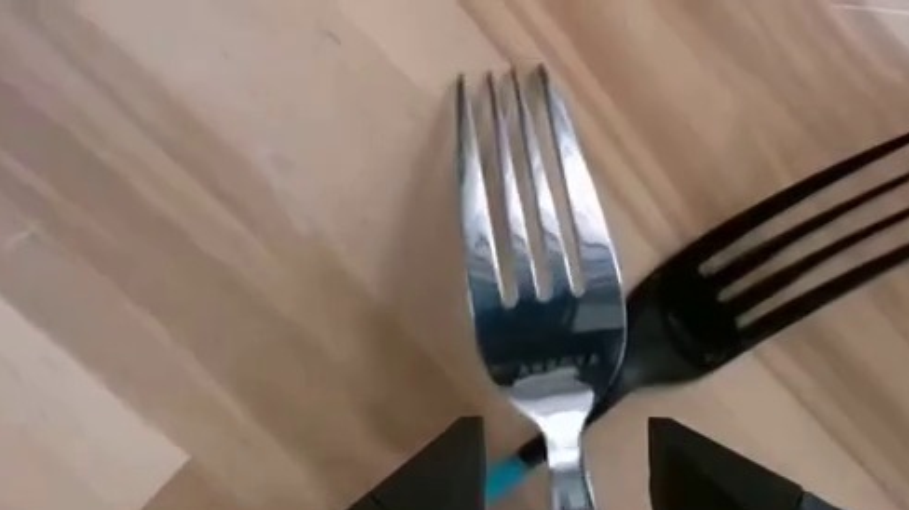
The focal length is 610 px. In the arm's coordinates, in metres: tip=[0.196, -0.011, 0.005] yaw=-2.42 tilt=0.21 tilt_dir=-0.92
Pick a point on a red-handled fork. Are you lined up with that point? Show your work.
Red-handled fork: pixel (552, 335)
Where the gripper would land: (571, 429)
Gap right in the picture ≈ -0.004 m
Gap up in the picture ≈ 0.018 m
Picture right, in the arm's axes = (cos(yaw), sin(yaw)) = (cos(-2.42), sin(-2.42)) = (-0.751, -0.661)
Picture up, in the arm's axes = (-sin(yaw), cos(yaw)) = (0.661, -0.751)
Move = gap right × picture right + gap up × picture up = -0.004 × (-0.751, -0.661) + 0.018 × (0.661, -0.751) = (0.015, -0.011) m
New position = tip + move = (0.196, -0.011) + (0.015, -0.011) = (0.211, -0.022) m
Distance to move = √(0.015² + (-0.011)²) = 0.019 m
Lined up (within 0.02 m)? 0.019 < 0.02, so yes
